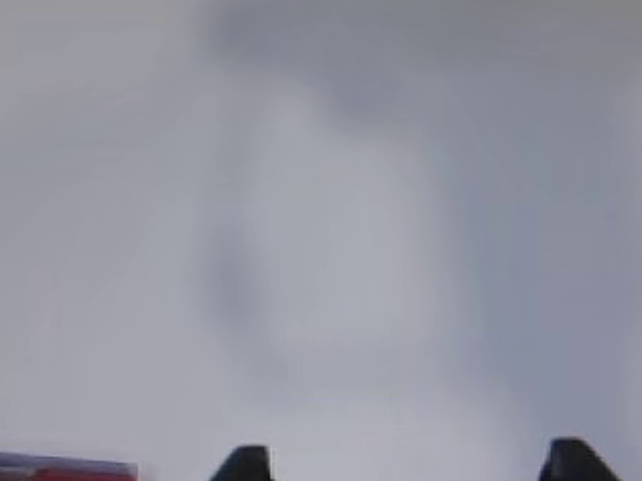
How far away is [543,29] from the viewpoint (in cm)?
34.6

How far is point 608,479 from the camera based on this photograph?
0.103 m

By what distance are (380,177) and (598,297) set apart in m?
0.088

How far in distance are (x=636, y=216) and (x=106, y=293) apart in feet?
0.617

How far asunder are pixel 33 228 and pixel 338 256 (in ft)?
0.350

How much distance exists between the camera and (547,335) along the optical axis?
0.345 m

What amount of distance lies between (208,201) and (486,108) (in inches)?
4.06

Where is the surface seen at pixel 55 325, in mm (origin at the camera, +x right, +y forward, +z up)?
(-92, 360, -30)

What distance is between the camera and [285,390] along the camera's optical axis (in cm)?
35.3

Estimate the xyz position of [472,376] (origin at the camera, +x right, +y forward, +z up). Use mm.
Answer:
(53, 347, -48)

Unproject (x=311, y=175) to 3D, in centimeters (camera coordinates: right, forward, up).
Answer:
(-0.3, 35.2, 2.3)

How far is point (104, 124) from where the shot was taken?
35.8cm

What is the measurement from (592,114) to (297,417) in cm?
14.9

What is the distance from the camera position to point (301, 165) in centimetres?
35.3

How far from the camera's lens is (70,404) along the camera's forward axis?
14.13 inches

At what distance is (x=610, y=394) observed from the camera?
1.126 feet

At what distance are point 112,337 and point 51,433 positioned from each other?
4.0cm

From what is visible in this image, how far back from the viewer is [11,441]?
36.1 cm
